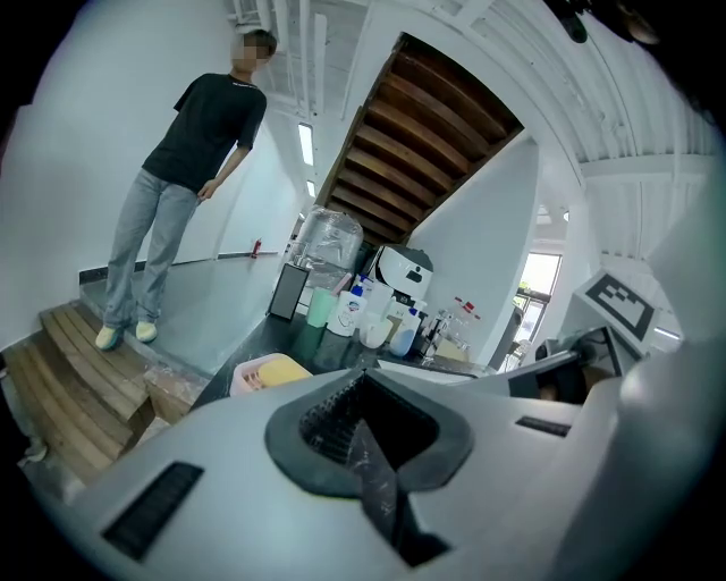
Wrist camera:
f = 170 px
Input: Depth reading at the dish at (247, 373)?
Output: 0.16 m.
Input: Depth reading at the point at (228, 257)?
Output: 2.45 m.
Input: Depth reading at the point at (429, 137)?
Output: 1.24 m.
